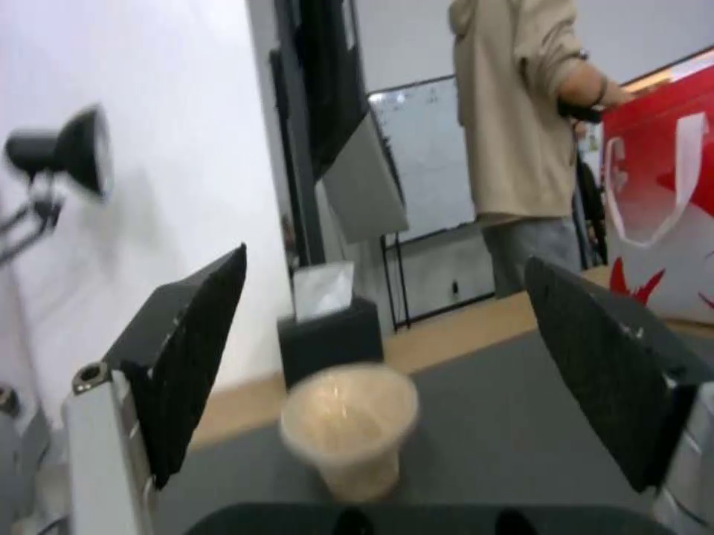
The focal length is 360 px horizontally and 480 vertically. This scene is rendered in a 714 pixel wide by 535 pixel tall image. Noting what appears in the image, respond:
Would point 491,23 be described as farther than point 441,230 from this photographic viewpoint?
No

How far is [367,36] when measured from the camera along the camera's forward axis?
10.055ft

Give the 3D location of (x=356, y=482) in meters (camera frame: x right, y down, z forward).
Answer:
(0.000, 0.154, 0.349)

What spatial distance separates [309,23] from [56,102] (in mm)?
574

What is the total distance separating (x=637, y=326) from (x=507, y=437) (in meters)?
0.374

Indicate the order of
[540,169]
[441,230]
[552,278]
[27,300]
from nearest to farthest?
[552,278]
[27,300]
[540,169]
[441,230]

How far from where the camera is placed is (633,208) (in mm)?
569

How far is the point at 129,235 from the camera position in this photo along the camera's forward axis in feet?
2.540

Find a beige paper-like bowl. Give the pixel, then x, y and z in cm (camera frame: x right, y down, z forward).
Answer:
(348, 423), at (-1.0, 14.6, 45.9)

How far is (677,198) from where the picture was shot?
1.542 ft

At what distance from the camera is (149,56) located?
2.529 feet

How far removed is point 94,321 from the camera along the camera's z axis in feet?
2.509

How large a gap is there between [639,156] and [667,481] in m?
0.608

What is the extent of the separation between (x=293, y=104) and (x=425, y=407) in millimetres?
699

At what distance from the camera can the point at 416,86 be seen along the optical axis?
3.125 m

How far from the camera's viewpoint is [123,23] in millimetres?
758

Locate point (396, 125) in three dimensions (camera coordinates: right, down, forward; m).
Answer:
(0.349, -0.948, 3.126)

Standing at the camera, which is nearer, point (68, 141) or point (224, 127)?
point (68, 141)
